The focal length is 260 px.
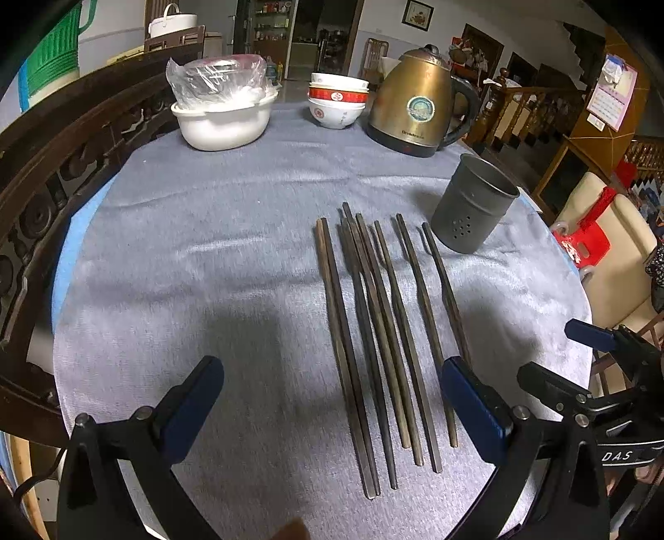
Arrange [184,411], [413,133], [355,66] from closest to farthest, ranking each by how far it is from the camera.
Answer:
[184,411] → [413,133] → [355,66]

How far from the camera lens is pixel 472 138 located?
248.8 cm

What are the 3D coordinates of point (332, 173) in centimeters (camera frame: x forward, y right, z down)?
(33.8, 0.2, -15.9)

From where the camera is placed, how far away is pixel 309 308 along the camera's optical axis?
210 millimetres

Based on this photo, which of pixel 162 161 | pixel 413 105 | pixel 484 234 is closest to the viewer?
pixel 484 234

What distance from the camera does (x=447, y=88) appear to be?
333 mm

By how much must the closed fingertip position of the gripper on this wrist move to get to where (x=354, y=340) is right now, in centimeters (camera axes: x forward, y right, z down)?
(6.9, 1.9, 0.9)

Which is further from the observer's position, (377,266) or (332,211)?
(332,211)

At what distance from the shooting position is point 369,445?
152 millimetres

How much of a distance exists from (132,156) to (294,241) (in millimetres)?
384

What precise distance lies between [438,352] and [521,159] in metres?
3.15

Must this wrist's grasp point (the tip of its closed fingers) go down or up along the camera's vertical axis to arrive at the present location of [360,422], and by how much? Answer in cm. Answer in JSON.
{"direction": "down", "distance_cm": 6.3}

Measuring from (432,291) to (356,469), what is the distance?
0.582 ft

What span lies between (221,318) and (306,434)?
111 mm

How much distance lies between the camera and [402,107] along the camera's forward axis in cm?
36.3

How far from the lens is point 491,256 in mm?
289

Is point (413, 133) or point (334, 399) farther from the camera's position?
point (413, 133)

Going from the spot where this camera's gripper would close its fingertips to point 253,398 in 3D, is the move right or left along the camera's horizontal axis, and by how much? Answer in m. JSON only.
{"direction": "left", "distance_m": 0.055}

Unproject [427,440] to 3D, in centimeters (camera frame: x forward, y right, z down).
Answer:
(16.0, 7.3, 11.9)

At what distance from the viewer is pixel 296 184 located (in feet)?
1.01

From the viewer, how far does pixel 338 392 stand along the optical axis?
176mm

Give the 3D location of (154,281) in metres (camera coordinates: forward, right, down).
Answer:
(0.199, -0.167, -0.004)

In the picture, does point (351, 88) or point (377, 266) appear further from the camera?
point (351, 88)

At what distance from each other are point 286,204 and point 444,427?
277 millimetres

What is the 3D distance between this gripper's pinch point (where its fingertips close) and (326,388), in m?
0.06

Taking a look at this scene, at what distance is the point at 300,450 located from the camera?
0.15m

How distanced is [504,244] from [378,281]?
0.811 ft
